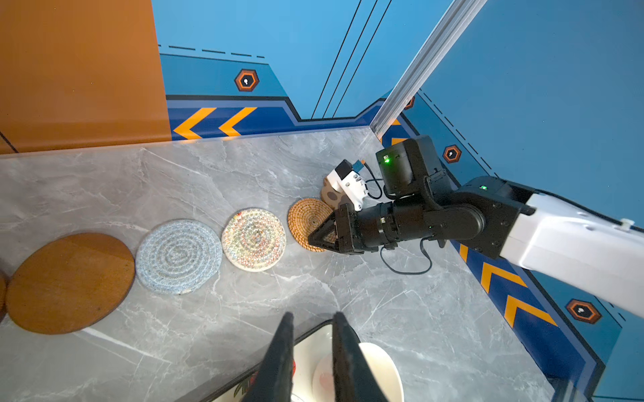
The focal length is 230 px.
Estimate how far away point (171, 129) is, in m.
0.431
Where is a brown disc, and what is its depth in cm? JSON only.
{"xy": [69, 283], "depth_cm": 26.4}
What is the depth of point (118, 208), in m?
0.333
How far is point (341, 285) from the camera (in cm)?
40.2
